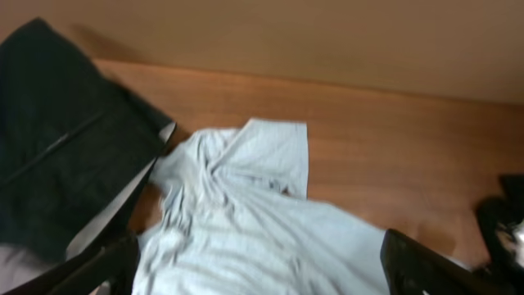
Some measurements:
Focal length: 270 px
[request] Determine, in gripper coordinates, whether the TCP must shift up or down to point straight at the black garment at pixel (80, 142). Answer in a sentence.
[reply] You'd move down.
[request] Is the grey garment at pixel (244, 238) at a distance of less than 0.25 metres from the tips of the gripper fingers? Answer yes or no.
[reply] no
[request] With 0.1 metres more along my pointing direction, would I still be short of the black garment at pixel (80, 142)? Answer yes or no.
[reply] yes
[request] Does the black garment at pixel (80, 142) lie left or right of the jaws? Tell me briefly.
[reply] Left, as far as I can tell.
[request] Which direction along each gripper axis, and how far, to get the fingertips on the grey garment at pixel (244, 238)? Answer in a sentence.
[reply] Move 0.030 metres left, 0.254 metres down and 0.255 metres forward.
